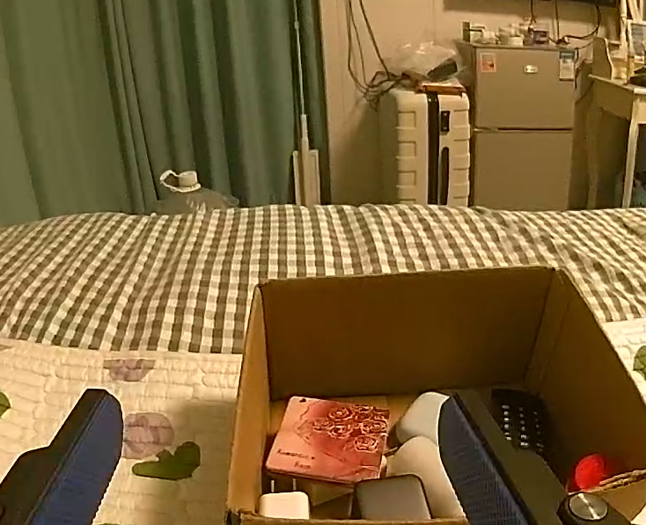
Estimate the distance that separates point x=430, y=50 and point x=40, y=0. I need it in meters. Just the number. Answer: 1.39
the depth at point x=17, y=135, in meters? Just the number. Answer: 1.42
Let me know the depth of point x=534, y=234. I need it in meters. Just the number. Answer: 0.61
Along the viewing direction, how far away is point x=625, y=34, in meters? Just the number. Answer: 1.86
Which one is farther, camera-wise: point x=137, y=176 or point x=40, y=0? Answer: point x=137, y=176
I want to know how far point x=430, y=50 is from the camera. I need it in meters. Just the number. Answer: 1.81
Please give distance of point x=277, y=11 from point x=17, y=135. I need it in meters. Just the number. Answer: 1.20
